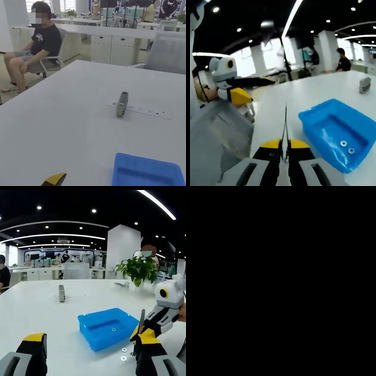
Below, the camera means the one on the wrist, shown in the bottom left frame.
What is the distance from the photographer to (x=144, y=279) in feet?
2.290

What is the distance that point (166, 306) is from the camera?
189mm

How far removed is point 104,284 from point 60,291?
0.573 metres

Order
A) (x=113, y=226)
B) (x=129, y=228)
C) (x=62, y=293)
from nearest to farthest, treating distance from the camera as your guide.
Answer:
(x=62, y=293), (x=129, y=228), (x=113, y=226)

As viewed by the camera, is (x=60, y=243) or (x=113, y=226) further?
(x=60, y=243)

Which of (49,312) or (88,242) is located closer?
(49,312)

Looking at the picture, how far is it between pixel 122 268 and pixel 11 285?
302.5 centimetres

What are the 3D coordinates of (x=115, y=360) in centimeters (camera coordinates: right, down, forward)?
(5.7, 18.9, 17.4)

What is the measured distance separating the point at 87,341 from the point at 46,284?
76.4 cm

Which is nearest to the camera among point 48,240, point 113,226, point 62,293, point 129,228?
point 62,293

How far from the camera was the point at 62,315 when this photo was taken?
0.373m

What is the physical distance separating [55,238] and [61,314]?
5476 millimetres

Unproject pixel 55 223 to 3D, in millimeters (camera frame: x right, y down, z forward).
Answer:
(-1543, -2525, 3253)

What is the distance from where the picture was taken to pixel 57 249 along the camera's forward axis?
4.914m

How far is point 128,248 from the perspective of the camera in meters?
3.011

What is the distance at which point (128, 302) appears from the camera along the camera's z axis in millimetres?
558

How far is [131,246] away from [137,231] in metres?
0.752

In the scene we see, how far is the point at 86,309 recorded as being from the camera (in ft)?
1.445

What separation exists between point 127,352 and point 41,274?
8.722ft

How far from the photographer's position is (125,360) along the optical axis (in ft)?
0.560

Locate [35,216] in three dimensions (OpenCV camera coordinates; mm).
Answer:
(-1974, -2377, 2299)

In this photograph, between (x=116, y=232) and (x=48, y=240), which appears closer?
(x=116, y=232)

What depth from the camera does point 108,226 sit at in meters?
3.485
